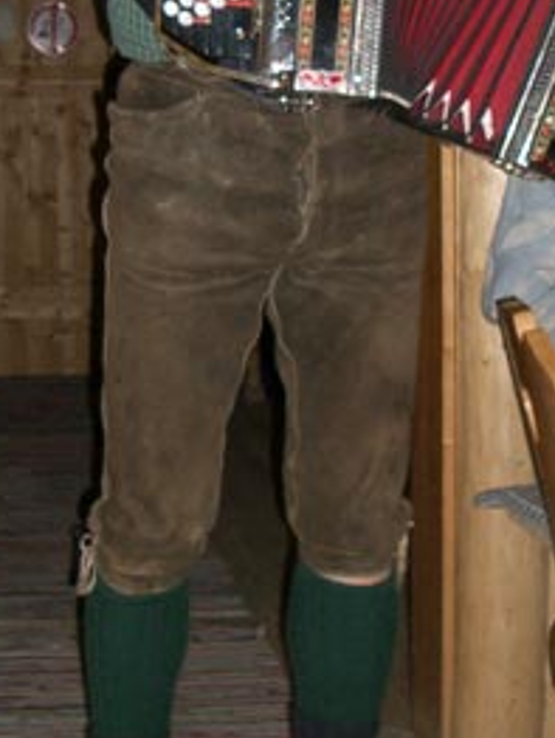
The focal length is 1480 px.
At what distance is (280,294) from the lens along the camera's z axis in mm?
1801

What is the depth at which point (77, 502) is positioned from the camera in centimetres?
441

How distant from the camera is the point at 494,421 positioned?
2.28m

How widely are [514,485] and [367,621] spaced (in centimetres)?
50

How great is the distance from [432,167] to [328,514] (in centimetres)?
72

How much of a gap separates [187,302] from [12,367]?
492cm

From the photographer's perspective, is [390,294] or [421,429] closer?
[390,294]

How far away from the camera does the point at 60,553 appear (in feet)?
12.7

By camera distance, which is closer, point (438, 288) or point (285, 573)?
point (438, 288)

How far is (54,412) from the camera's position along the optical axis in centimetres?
573

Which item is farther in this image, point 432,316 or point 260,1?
point 432,316

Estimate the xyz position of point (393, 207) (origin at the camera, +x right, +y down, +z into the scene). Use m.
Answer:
(0.14, -0.19, 1.76)

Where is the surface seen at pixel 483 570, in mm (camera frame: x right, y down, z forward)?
(311, 301, 2305)

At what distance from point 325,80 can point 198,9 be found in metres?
0.16

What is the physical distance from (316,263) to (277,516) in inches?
99.4

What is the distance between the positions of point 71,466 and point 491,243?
2849 millimetres

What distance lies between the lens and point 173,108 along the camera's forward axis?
1655 millimetres

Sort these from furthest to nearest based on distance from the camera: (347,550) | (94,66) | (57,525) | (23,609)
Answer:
(94,66), (57,525), (23,609), (347,550)

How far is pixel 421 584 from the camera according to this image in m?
2.53

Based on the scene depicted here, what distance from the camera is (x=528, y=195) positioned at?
205 cm

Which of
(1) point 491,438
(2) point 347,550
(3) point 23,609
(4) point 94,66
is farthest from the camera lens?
(4) point 94,66

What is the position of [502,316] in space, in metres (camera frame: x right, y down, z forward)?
(0.26, -0.06, 1.72)

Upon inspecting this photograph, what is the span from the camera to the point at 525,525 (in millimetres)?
2224
